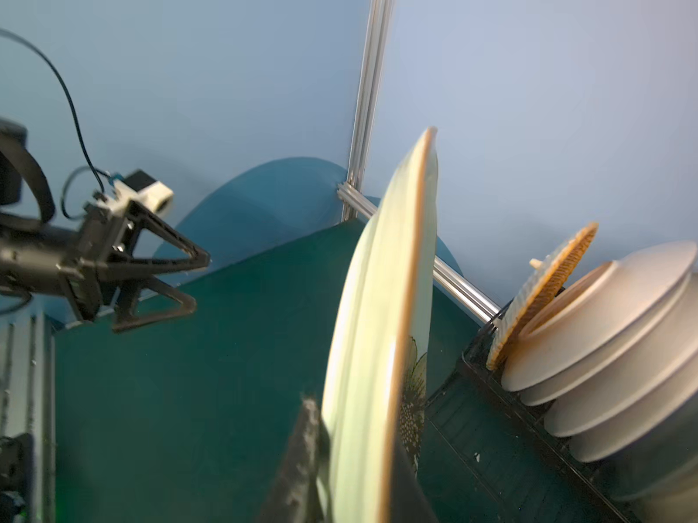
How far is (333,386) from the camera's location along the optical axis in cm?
8.5

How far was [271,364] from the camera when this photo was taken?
1.744 ft

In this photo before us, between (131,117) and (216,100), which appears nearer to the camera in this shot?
(131,117)

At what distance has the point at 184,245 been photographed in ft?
0.83

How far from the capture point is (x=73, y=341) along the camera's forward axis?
503mm

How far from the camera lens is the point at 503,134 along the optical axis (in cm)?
49.6

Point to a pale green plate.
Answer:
[374,294]

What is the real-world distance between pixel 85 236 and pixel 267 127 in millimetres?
446

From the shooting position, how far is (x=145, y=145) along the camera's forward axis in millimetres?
474

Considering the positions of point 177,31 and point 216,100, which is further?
point 216,100

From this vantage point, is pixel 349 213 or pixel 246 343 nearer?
pixel 246 343

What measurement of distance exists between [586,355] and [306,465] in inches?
10.01

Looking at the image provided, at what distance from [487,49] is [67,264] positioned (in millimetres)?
603

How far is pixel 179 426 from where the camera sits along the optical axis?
1.463ft

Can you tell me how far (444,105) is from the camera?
22.00 inches

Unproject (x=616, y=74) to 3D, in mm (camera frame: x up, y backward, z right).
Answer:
(218, -371, 331)

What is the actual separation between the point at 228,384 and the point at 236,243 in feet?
1.06

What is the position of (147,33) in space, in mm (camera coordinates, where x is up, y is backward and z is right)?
(313, -392, -296)
